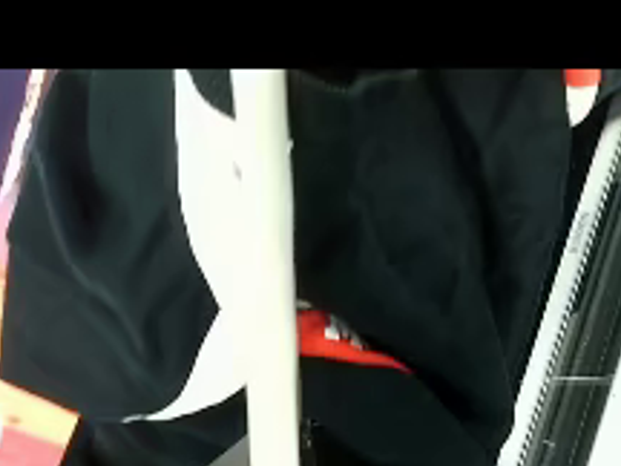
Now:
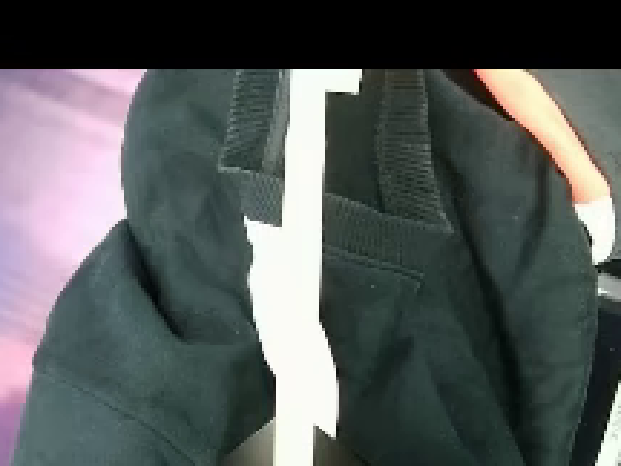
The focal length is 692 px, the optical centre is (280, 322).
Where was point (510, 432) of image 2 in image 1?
[472, 247]
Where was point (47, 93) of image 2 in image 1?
out of view
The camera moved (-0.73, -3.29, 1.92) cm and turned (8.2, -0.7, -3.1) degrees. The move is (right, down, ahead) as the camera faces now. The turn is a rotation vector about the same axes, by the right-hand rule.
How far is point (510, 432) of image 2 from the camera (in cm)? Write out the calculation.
Match in image 1: (472, 247)
Lens distortion: small
With the camera's turn undone = (472, 247) rotated by (-8.2, 0.7, 3.1) degrees = (481, 357)
Shift in y = 357 - 432 = -75 px
Pixels from centre = 357 - 322 = 35 px
Depth = (focal length * move down - pixels from centre * move ahead) / shift = (692 * (-3.29) - 35 * 1.92) / (-75) = (-2276.68 - 67.2) / (-75) = -2343.88 / (-75) = 31.3 cm
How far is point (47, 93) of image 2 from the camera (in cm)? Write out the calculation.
Match in image 1: out of view, so can't triangulate
Estimated depth: about 40.2 cm
